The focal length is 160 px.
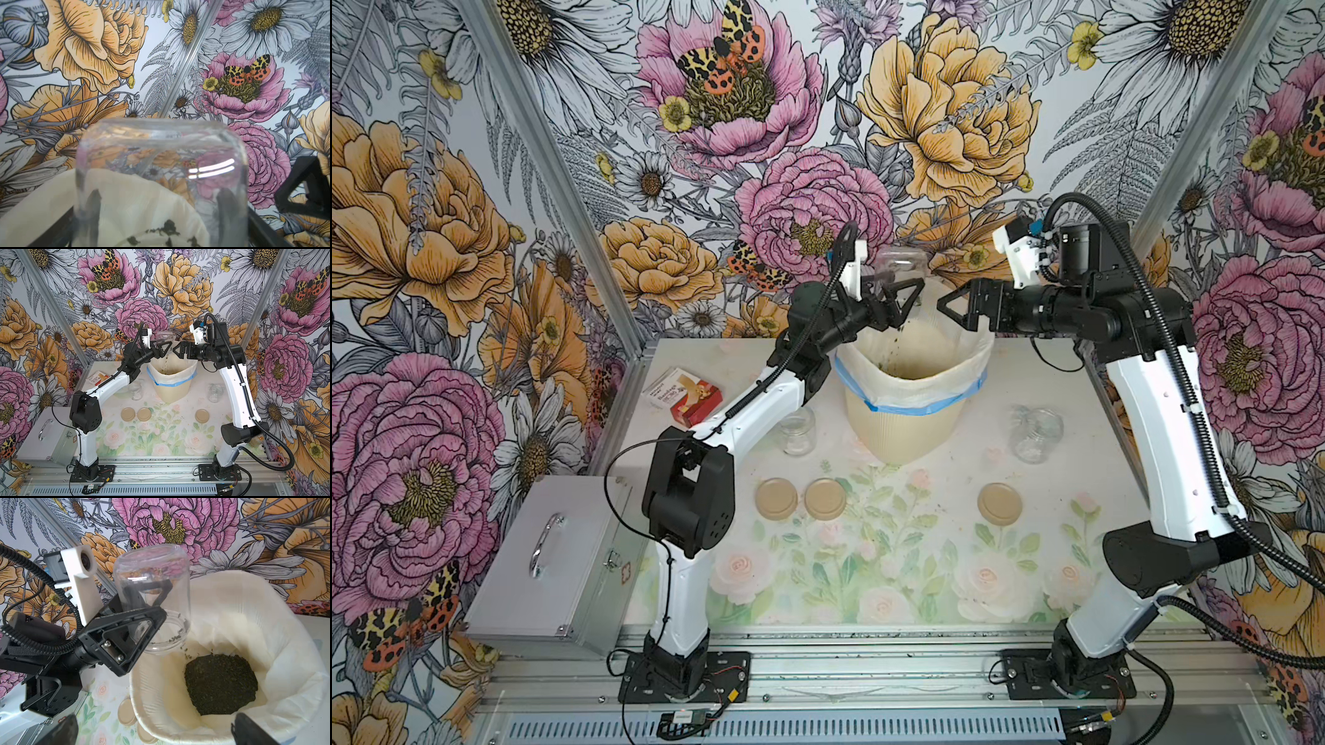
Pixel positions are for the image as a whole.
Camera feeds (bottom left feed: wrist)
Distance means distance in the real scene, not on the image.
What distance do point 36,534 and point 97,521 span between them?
25.6 cm

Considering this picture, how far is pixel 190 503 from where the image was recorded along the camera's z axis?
0.383m

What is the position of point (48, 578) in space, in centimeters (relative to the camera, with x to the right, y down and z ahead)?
(-14.0, -4.7, 18.2)

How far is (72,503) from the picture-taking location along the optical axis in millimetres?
517

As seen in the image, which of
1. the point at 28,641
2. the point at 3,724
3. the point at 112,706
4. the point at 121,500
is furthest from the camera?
the point at 112,706

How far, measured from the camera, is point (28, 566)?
0.538ft

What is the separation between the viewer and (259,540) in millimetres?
389

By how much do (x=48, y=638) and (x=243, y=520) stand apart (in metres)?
0.432

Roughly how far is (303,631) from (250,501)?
0.269m

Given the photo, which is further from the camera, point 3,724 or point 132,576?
point 3,724

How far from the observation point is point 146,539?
519 mm

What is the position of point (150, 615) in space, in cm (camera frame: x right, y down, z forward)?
(-1.5, -0.5, 15.5)

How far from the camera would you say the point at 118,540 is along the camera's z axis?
22.62 inches

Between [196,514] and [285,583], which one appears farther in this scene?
[285,583]

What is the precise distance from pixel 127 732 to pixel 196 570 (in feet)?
1.839

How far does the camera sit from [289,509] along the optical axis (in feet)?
1.066

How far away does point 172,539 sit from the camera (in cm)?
48.2

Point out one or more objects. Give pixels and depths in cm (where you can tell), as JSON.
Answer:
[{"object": "cream bin", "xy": [154, 728], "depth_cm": 21.4}, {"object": "clear glass jar", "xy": [153, 588]}]
